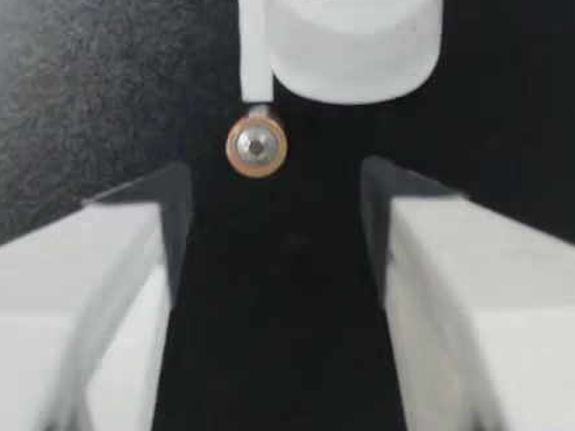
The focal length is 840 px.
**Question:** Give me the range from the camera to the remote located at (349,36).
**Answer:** Approximately 214 millimetres

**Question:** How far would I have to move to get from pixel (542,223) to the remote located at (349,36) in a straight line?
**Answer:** Approximately 83 millimetres

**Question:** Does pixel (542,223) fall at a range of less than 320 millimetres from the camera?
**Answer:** Yes

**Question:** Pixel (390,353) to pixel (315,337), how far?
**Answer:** Approximately 23 millimetres

